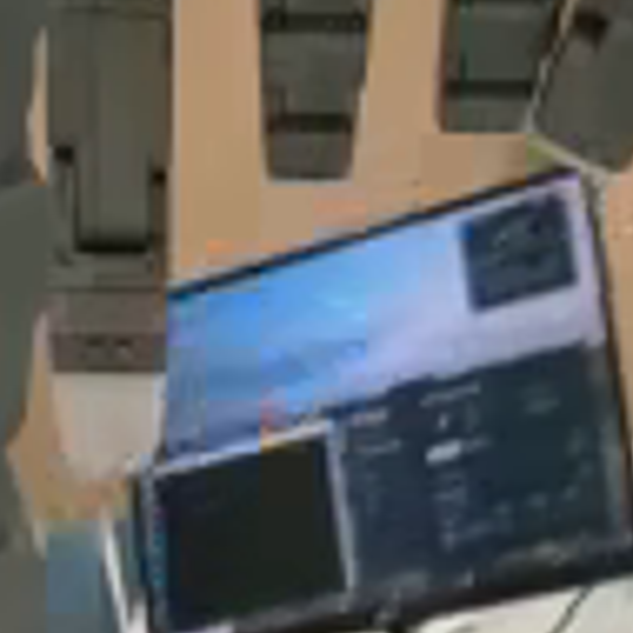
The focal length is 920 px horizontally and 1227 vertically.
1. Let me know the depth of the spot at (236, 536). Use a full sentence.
The camera sees the spot at (236, 536) at a depth of 100.4 centimeters.
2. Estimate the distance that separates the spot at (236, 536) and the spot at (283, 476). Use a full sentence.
From the spot at (236, 536) to the spot at (283, 476) it is 7.3 centimeters.
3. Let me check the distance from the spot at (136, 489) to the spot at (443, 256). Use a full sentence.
Measured point to point, the spot at (136, 489) and the spot at (443, 256) are 39.6 centimeters apart.
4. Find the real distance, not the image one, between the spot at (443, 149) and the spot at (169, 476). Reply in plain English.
Straight-line distance, the spot at (443, 149) to the spot at (169, 476): 187.2 centimeters.
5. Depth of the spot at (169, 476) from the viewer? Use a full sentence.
By my estimate, the spot at (169, 476) is 103.0 centimeters from the camera.
